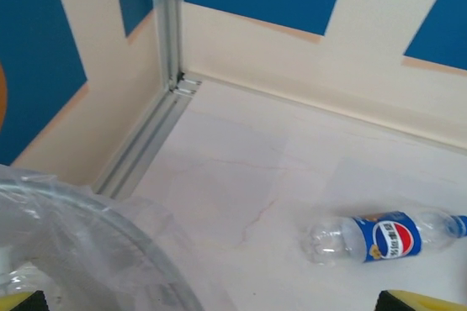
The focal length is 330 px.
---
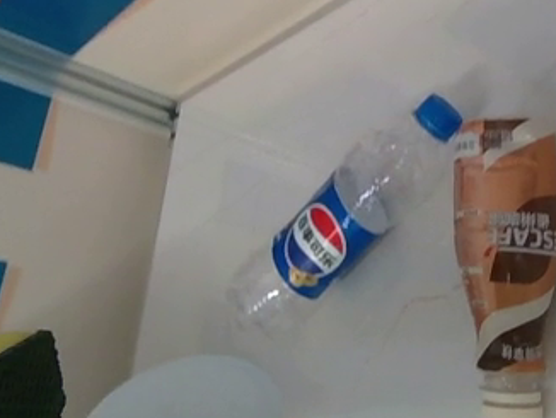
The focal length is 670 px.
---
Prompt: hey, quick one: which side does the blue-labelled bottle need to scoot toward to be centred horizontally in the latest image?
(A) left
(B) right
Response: A

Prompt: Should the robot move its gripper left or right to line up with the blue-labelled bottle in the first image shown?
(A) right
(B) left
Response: A

